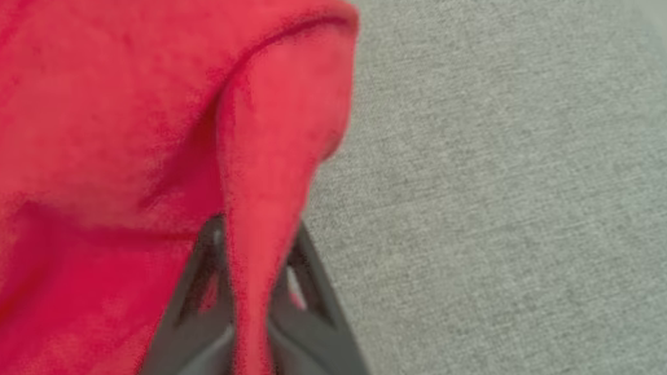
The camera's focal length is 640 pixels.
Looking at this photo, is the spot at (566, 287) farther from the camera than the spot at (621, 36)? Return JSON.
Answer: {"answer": false}
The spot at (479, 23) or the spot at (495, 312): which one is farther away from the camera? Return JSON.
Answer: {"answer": "spot at (479, 23)"}
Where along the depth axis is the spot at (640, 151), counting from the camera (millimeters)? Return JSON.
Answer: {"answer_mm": 225}
